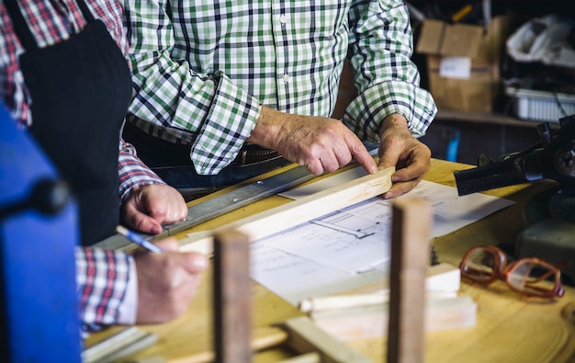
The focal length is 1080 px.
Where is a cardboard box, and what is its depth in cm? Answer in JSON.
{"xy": [464, 62], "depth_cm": 351.6}
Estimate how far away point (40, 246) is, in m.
1.09
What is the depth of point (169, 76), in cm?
180.6
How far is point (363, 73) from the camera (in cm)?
210.5
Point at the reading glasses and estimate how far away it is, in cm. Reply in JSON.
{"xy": [512, 272], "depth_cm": 140.9}
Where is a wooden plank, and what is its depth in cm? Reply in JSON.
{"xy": [297, 211], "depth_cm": 157.7}
